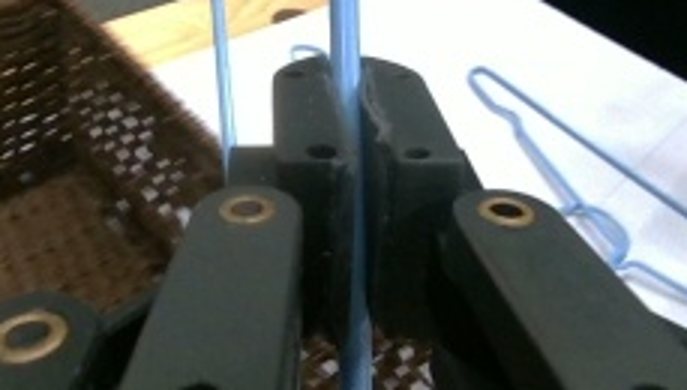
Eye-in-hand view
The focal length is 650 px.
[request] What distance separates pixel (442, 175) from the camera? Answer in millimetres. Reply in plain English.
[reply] The range from the camera to pixel (442, 175) is 88 mm.
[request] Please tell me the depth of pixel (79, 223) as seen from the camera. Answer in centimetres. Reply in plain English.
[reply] Looking through the camera, pixel (79, 223) is about 36.4 cm away.
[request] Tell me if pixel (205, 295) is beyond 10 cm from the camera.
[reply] nope
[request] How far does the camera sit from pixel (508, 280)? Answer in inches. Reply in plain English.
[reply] From the viewpoint of this photo, pixel (508, 280) is 2.7 in away.
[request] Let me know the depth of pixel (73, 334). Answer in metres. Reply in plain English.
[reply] The distance from the camera to pixel (73, 334) is 0.062 m.
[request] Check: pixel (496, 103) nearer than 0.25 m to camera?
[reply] nope
